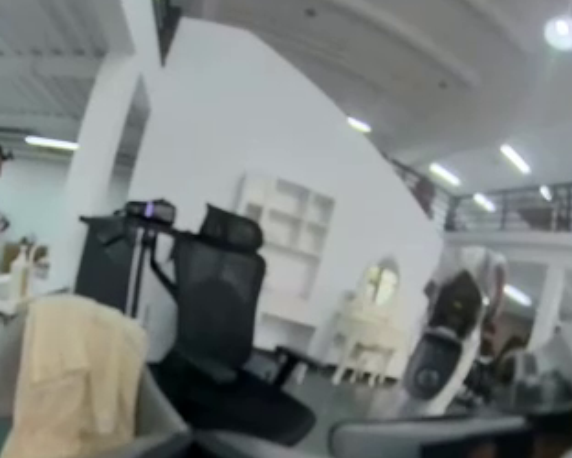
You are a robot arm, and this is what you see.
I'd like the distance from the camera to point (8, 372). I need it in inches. I'd say 11.6 inches.
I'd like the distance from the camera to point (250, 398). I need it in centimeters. Its depth is about 90.7 centimeters.
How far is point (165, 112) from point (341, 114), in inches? That's roughly 78.8 inches.
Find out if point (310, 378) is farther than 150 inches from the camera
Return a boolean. False
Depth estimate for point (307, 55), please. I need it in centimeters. Estimated at 461.9 centimeters.
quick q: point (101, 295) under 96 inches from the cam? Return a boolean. True
